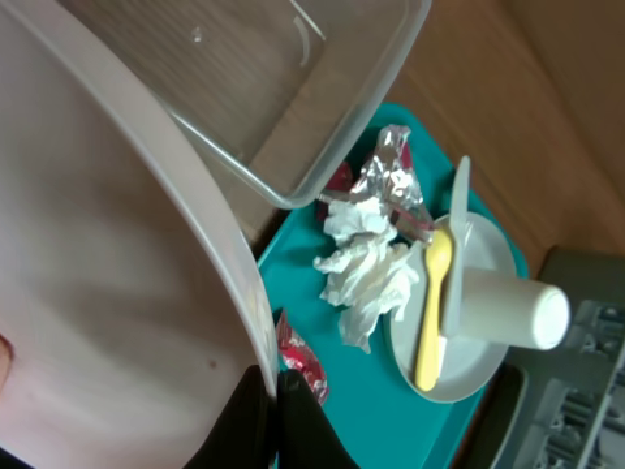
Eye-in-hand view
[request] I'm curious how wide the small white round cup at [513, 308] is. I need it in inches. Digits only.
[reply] 2.4
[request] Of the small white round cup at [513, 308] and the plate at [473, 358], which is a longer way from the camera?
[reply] plate
